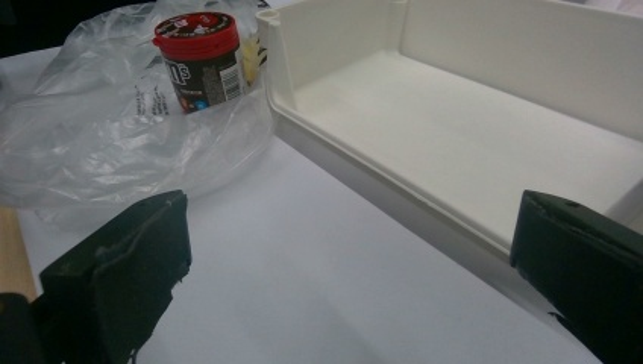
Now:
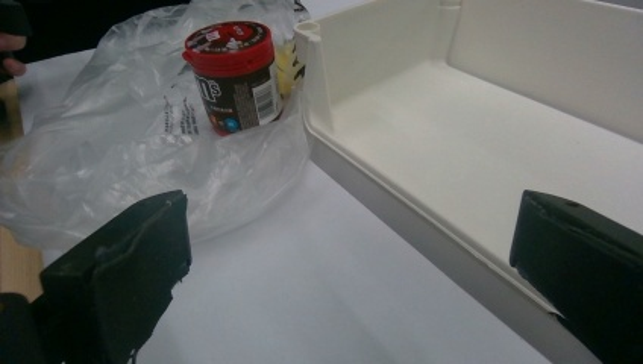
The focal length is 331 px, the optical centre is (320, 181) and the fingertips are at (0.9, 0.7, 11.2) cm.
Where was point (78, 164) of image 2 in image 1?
[53, 143]
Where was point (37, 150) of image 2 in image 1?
[11, 129]
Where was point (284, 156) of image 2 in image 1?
[250, 127]
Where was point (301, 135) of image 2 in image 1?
[265, 110]
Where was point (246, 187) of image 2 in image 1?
[217, 154]
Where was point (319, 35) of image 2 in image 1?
[278, 20]
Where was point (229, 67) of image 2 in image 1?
[197, 51]
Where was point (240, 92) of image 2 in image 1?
[209, 75]
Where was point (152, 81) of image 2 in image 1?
[123, 69]
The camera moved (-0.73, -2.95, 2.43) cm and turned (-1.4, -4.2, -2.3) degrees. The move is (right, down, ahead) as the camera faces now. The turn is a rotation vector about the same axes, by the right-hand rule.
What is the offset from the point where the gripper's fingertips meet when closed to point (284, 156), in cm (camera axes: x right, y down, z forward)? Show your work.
In image 1: (250, 127)
Lens distortion: small
Without the rotation = (250, 127) rotated by (1.4, 4.2, 2.3) degrees = (277, 117)
Shift in y = 117 - 156 = -39 px
Pixels from centre = 117 - 181 = -64 px
Depth = (focal length × move down - pixels from centre × move ahead) / shift = (331 × (-2.95) - (-64) × 2.43) / (-39) = (-976.45 - (-155.52)) / (-39) = -820.93 / (-39) = 21.0 cm
Right of the camera = (x - centre x) × depth / focal length = (284 - 320) × 21.0 / 331 = -2.3 cm
Down from the camera = (y - centre y) × depth / focal length = (156 - 181) × 21.0 / 331 = -1.6 cm
Offset = (right, down, depth) - fingertips = (-2.3, -1.6, 21.0) - (0.9, 0.7, 11.2) = (-3.2, -2.3, 9.8) cm
Between the fingers? no
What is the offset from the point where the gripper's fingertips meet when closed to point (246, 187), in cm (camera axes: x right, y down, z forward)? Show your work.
In image 1: (217, 154)
Lens distortion: small
Without the rotation = (217, 154) rotated by (1.4, 4.2, 2.3) degrees = (244, 143)
Shift in y = 143 - 187 = -44 px
Pixels from centre = 143 - 181 = -38 px
Depth = (focal length × move down - pixels from centre × move ahead) / shift = (331 × (-2.95) - (-38) × 2.43) / (-44) = (-976.45 - (-92.34)) / (-44) = -884.11 / (-44) = 20.1 cm
Right of the camera = (x - centre x) × depth / focal length = (246 - 320) × 20.1 / 331 = -4.5 cm
Down from the camera = (y - centre y) × depth / focal length = (187 - 181) × 20.1 / 331 = 0.4 cm
Offset = (right, down, depth) - fingertips = (-4.5, 0.4, 20.1) - (0.9, 0.7, 11.2) = (-5.4, -0.3, 8.9) cm
Between the fingers? no
